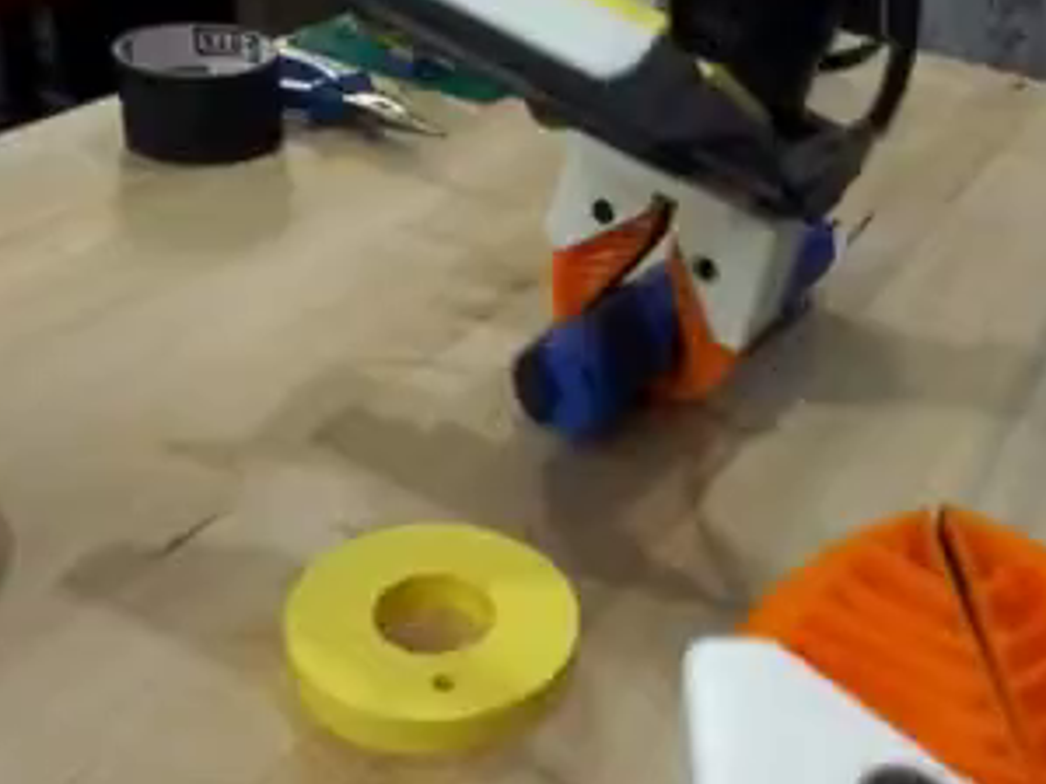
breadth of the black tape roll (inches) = 3
